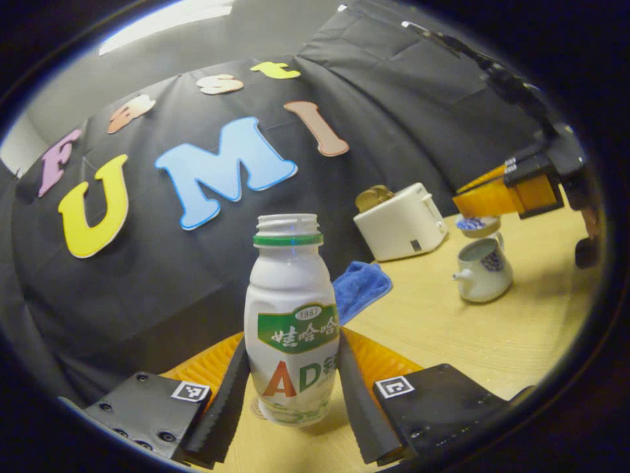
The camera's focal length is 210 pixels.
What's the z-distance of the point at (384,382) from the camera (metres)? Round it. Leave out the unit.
0.06
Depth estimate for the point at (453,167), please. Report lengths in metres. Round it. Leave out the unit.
0.71
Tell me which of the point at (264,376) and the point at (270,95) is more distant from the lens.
point at (270,95)
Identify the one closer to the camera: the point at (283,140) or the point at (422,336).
point at (422,336)
